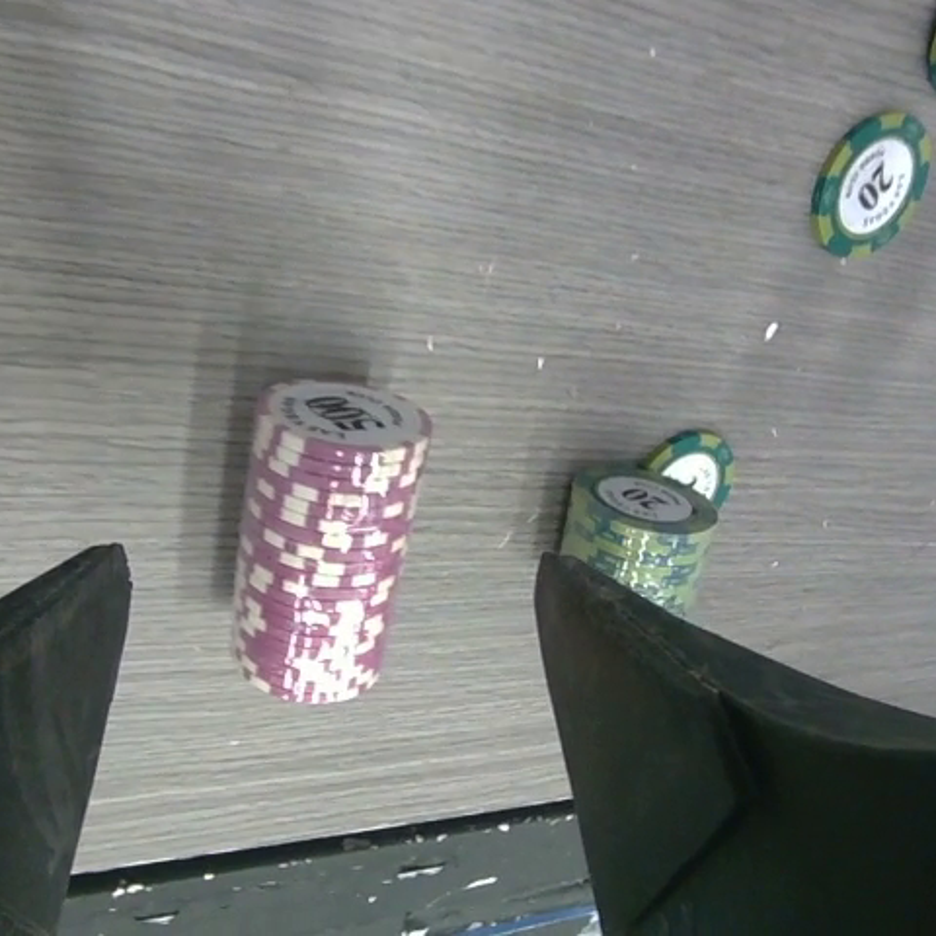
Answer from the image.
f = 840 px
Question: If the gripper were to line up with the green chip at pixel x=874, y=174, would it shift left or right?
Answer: right

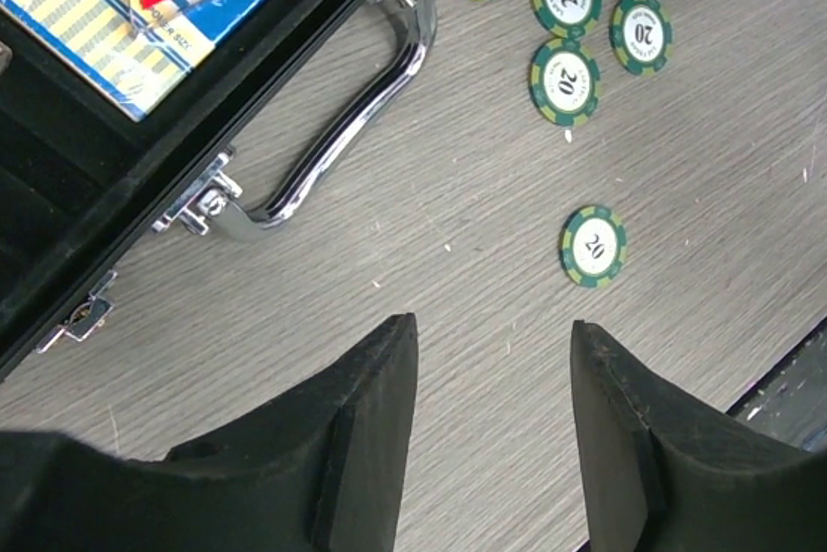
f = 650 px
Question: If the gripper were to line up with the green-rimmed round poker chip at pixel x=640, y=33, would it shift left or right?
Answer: right

